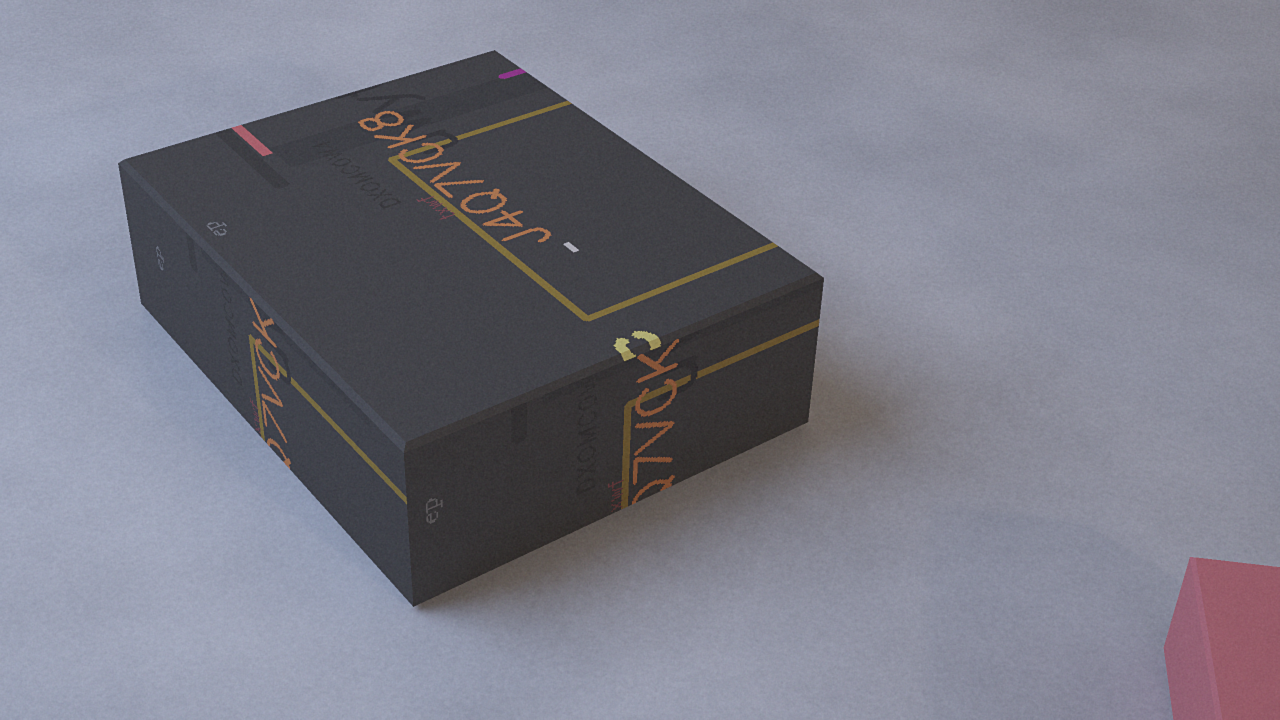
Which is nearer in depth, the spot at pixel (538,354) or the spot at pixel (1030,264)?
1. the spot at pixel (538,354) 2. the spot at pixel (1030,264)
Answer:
1.
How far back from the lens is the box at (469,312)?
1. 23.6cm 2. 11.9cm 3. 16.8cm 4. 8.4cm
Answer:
1.
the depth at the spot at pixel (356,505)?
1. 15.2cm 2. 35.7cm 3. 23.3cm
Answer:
3.
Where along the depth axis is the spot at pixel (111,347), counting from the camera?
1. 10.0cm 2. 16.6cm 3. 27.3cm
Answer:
3.
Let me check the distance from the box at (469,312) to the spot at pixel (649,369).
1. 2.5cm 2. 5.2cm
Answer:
1.
